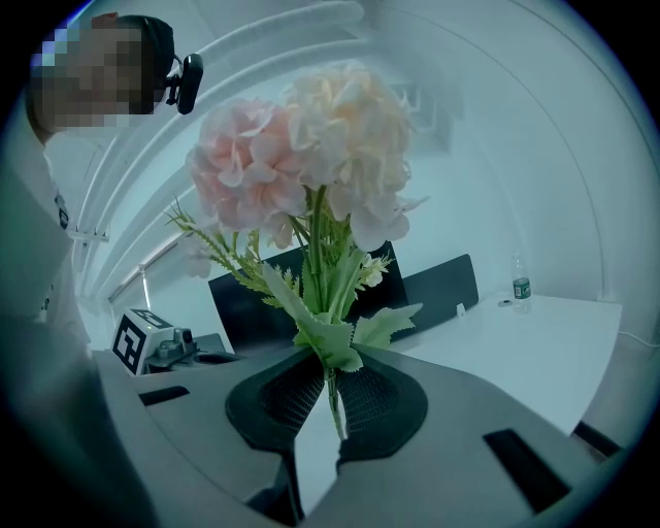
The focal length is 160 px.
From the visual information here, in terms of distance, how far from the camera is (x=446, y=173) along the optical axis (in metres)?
0.62

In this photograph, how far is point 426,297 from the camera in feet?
1.82

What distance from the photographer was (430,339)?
0.49m

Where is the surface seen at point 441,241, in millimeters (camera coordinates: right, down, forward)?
(484, -88, 595)

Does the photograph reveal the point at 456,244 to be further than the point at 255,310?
Yes

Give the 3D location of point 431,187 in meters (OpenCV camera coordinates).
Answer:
(0.477, -0.356, 0.624)

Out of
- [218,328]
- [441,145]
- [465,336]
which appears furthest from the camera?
[218,328]

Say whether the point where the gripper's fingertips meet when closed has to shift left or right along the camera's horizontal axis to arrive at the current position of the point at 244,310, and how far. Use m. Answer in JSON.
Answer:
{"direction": "left", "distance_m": 0.262}

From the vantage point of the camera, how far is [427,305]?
55.4cm

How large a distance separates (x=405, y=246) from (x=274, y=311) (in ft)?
1.83

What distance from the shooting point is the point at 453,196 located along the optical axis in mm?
604

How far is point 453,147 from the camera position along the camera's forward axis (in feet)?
1.99

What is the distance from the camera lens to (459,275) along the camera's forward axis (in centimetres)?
54.8

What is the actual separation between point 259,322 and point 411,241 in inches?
25.63

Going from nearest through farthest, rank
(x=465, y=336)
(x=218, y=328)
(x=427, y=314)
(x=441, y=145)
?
(x=465, y=336) < (x=427, y=314) < (x=441, y=145) < (x=218, y=328)

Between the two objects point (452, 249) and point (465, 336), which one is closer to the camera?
point (465, 336)

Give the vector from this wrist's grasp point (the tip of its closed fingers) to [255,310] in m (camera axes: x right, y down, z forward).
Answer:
(-0.225, 0.097, 0.332)

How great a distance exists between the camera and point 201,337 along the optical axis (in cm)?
58.9

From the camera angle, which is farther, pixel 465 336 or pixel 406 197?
pixel 406 197

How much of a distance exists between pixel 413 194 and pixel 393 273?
442mm

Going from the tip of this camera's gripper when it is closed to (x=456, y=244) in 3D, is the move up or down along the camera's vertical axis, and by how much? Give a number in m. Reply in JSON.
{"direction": "up", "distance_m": 0.129}

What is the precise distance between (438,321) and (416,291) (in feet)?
0.59

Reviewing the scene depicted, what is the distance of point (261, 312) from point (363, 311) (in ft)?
1.00

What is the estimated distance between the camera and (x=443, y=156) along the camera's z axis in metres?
0.63

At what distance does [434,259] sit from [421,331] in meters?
0.31

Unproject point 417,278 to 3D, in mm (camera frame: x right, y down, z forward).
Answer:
(333, 66, 557)

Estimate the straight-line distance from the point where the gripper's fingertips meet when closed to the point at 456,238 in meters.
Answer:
0.76
